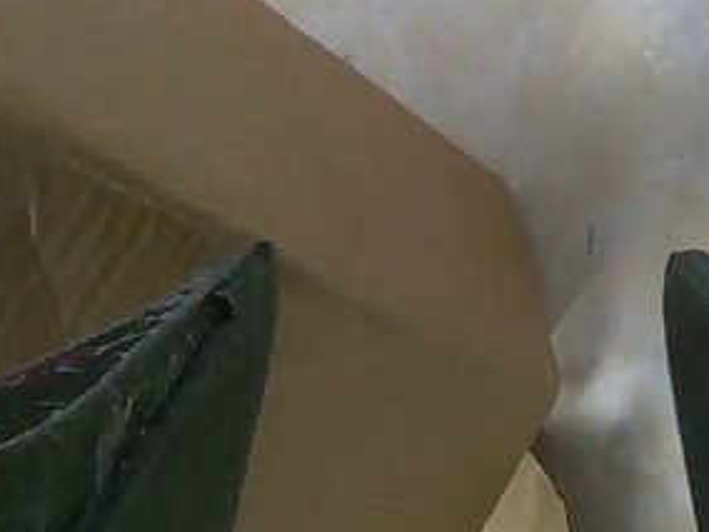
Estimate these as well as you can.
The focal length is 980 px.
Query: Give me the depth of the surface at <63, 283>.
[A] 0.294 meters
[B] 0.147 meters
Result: [B]
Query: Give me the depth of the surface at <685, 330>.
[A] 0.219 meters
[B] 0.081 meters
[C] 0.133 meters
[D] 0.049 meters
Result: [C]
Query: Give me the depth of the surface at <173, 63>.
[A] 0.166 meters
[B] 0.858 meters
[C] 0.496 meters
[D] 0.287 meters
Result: [A]
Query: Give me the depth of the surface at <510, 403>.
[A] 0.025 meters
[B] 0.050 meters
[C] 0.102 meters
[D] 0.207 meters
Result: [D]
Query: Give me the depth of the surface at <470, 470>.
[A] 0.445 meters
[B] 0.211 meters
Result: [B]
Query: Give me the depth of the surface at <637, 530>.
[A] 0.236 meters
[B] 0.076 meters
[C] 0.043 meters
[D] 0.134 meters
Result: [A]
